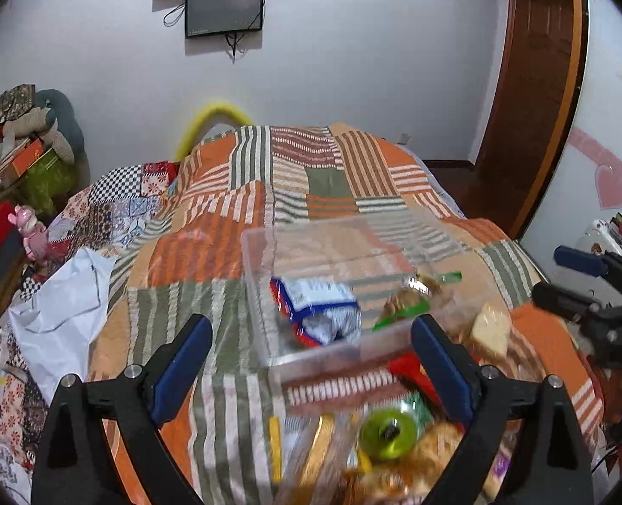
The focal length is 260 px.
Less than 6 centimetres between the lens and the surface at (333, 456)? nope
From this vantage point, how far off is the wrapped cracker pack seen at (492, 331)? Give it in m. 0.244 metres
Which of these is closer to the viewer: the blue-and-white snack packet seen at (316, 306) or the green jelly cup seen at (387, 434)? the green jelly cup
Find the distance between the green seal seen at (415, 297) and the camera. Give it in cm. 26.6 centimetres
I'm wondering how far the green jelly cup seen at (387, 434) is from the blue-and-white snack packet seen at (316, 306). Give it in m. 0.132 metres
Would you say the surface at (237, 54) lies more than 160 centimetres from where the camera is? nope
